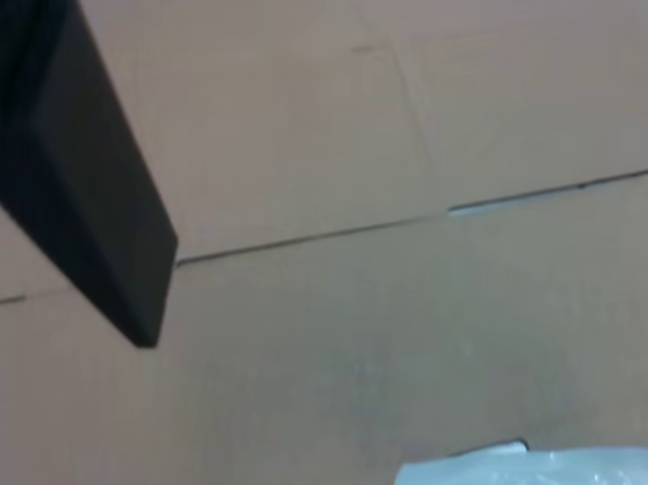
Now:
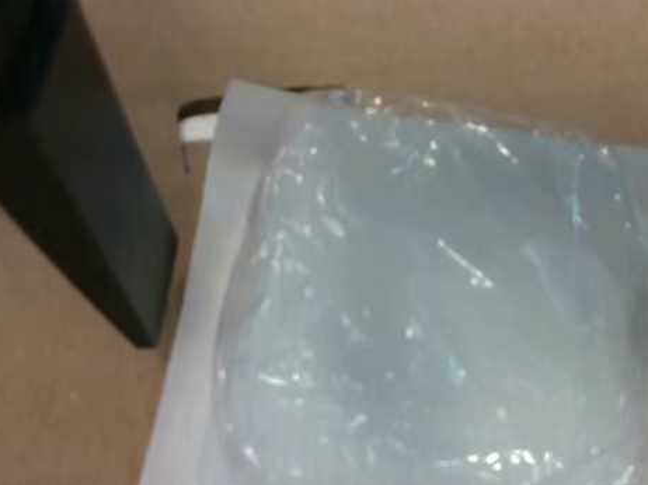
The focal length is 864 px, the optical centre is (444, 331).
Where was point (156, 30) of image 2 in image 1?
[408, 413]
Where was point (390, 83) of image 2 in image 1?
[551, 434]
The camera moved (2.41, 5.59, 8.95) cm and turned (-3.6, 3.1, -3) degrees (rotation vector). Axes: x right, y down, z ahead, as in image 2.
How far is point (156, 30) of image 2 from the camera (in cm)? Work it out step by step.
In image 1: (408, 413)
Lens distortion: small
Without the rotation = (408, 413) rotated by (3.6, -3.1, 3) degrees = (358, 355)
Shift in y = 355 − 30 = 325 px
Pixels from centre = 355 − 331 = 24 px
Depth = (focal length × move down − pixels from centre × move ahead) ÷ shift = (864 × 5.59 − 24 × 8.95) ÷ 325 = (4829.76 − 214.8) ÷ 325 = 4614.96 ÷ 325 = 14.2 cm
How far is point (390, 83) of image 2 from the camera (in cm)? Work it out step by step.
In image 1: (551, 434)
Lens distortion: small
Without the rotation = (551, 434) rotated by (3.6, -3.1, 3) degrees = (499, 383)
Shift in y = 383 − 83 = 300 px
Pixels from centre = 383 − 331 = 52 px
Depth = (focal length × move down − pixels from centre × move ahead) ÷ shift = (864 × 5.59 − 52 × 8.95) ÷ 300 = (4829.76 − 465.4) ÷ 300 = 4364.36 ÷ 300 = 14.5 cm
